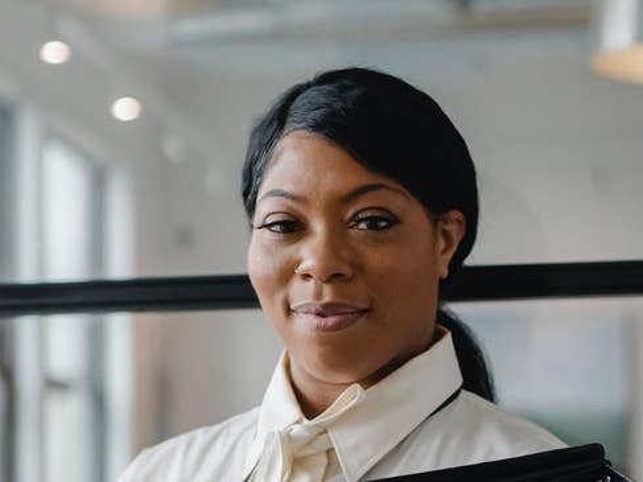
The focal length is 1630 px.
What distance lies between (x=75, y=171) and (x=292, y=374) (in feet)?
4.01

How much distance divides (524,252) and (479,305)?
0.08 metres

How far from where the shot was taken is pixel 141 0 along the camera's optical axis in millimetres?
2606

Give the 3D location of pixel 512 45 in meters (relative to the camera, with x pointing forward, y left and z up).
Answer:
(2.28, -0.27, 0.27)

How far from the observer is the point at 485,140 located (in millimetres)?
2149

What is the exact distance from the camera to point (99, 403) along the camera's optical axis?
2.40 m

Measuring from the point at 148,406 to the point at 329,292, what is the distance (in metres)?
1.06

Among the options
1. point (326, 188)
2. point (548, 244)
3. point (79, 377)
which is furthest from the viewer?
point (79, 377)

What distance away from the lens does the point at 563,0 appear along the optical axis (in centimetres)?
234

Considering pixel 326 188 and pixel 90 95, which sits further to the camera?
pixel 90 95

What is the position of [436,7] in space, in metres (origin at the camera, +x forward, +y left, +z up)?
(2.45, -0.17, 0.35)

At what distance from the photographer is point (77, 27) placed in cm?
258

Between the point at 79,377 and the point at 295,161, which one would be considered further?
the point at 79,377

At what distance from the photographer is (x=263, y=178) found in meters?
1.42

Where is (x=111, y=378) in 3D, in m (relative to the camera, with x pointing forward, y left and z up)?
(2.38, 0.31, -0.20)

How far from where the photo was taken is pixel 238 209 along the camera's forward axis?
2274 mm

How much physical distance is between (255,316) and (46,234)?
25.6 inches

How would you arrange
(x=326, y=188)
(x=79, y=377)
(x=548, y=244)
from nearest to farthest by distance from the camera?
(x=326, y=188), (x=548, y=244), (x=79, y=377)

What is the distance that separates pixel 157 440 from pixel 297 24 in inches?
26.5

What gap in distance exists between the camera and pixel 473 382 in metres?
1.52

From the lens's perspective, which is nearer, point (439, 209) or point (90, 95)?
point (439, 209)

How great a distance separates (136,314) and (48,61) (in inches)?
23.1

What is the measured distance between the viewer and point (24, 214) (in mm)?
2723
